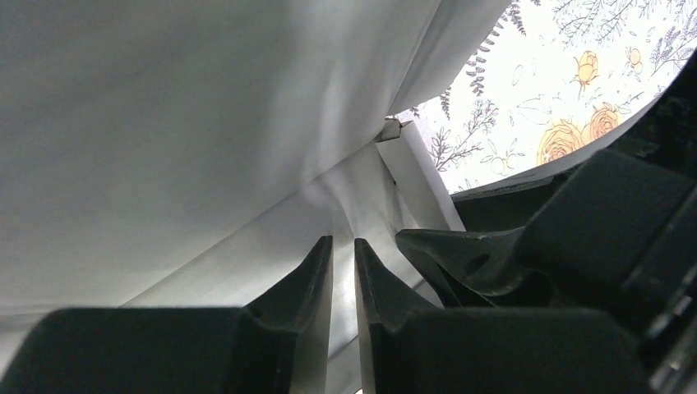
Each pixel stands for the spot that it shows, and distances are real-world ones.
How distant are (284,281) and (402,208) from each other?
0.273ft

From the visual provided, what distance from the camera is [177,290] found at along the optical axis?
0.135 m

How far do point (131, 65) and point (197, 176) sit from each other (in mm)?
43

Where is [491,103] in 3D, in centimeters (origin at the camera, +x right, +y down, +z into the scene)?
(7.4, -5.0, 18.3)

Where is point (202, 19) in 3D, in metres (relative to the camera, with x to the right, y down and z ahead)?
(-0.051, -0.062, 0.120)

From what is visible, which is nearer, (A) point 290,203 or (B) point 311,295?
(B) point 311,295

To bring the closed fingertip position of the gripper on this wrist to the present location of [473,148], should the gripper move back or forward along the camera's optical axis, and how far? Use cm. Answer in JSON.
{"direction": "forward", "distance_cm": 3.2}

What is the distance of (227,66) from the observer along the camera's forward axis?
130 millimetres

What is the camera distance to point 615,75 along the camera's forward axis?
0.217 metres

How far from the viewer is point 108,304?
126 mm

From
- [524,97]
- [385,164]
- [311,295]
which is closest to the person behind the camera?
[311,295]

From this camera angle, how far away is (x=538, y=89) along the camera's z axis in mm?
194

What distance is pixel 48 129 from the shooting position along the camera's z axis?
0.113 meters

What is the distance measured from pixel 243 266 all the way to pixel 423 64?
0.118 m

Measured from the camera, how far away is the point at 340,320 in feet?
0.528

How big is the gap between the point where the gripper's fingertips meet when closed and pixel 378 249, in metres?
0.021

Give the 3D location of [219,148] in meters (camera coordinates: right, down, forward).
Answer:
(-0.050, -0.020, 0.134)

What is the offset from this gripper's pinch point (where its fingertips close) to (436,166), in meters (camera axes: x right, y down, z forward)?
(0.045, -0.036, 0.024)

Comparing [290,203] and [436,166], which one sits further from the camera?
[436,166]

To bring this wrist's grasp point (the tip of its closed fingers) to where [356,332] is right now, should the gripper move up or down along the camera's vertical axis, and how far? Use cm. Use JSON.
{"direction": "down", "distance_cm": 4.3}

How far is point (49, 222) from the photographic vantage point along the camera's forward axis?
11.6cm

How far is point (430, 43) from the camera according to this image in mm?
157

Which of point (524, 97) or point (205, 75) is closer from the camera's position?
point (205, 75)

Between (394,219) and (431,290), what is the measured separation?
4.1cm

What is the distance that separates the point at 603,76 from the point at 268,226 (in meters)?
0.218

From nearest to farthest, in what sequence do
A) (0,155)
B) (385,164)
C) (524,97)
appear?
(0,155), (385,164), (524,97)

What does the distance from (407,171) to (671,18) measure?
0.747 feet
